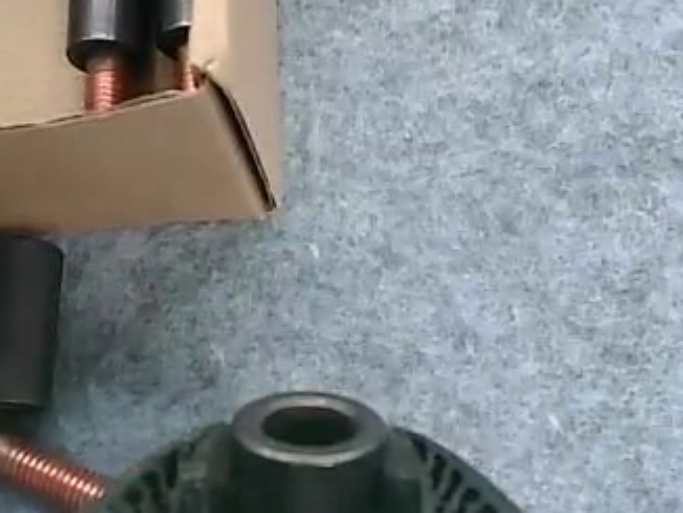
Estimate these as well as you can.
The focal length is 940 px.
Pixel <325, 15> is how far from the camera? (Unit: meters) 0.227
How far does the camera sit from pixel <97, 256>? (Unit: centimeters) 21.4
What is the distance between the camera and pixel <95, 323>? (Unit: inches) 8.2
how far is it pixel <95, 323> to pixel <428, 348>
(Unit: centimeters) 7.2
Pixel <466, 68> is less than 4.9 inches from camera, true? no
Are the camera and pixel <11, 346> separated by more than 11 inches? no
